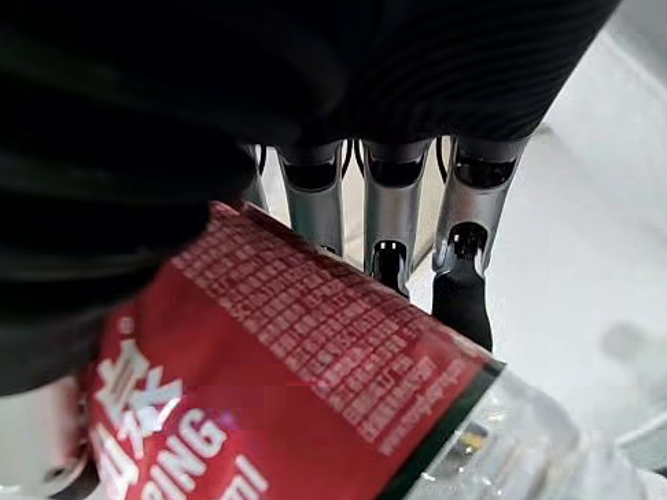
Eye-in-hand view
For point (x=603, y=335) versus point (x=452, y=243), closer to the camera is point (x=452, y=243).
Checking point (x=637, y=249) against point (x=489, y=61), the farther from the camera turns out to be point (x=637, y=249).
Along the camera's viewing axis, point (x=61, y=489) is 3 inches out.
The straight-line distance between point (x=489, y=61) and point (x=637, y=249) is 16 inches.
